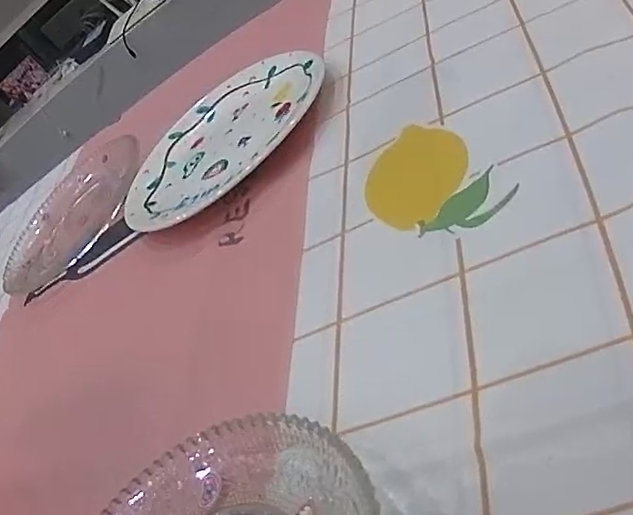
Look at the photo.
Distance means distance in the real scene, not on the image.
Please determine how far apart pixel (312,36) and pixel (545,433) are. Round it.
Roughly 35 centimeters.

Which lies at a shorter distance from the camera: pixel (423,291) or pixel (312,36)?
Closer: pixel (423,291)

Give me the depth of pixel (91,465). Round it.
Maybe 29 centimeters.

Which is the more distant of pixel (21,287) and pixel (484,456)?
Probably pixel (21,287).

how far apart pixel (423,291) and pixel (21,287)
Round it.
36 centimeters

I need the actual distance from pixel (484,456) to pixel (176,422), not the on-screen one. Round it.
My estimate is 14 centimeters.

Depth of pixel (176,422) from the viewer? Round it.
Roughly 27 centimeters from the viewpoint.

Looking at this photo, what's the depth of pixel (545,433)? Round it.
I'd estimate 17 centimeters.

